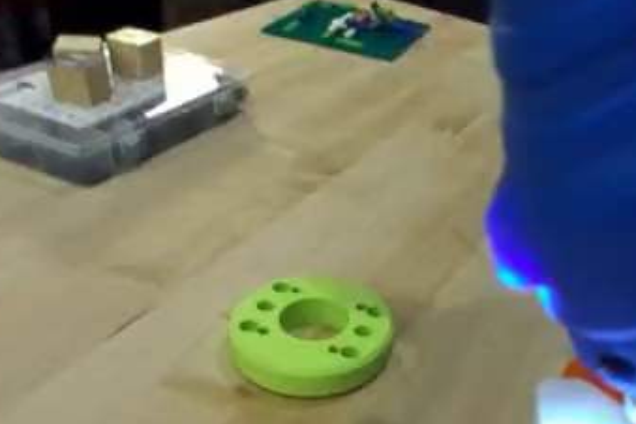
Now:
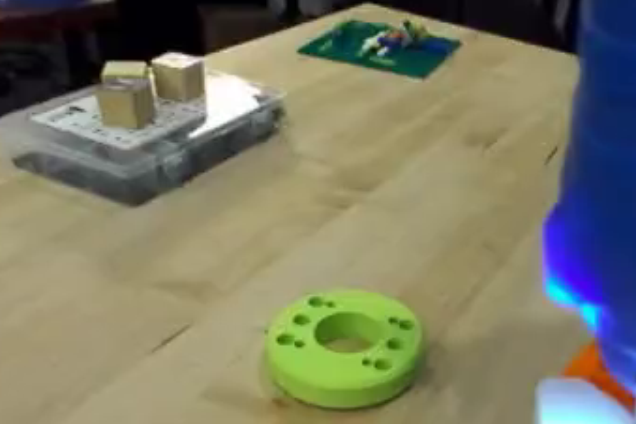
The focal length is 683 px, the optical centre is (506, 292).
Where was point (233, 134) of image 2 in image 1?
[193, 114]
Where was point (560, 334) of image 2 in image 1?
[532, 323]
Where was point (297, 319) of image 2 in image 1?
[261, 305]
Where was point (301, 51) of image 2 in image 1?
[264, 31]
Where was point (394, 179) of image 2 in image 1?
[362, 162]
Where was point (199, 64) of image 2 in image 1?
[158, 41]
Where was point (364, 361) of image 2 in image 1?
[331, 348]
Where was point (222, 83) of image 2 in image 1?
[181, 61]
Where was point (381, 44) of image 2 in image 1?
[348, 25]
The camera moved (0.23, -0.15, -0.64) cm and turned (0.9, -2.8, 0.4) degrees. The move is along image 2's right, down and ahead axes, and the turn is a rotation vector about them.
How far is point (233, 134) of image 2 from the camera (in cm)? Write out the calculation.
Match in image 1: (193, 114)
Lens distortion: small
Corrected for the turn = (193, 114) rotated by (-0.9, 2.8, -0.4) degrees = (232, 131)
Disparity in y = 131 - 134 = -3 px, too small to triangulate
Estimated depth ≈ 57.8 cm
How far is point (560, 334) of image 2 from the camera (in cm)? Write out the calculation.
Match in image 1: (532, 323)
Lens distortion: small
Corrected for the turn = (532, 323) rotated by (-0.9, 2.8, -0.4) degrees = (566, 334)
Disparity in x = 566 - 560 = 6 px, too small to triangulate
Estimated depth ≈ 44.3 cm
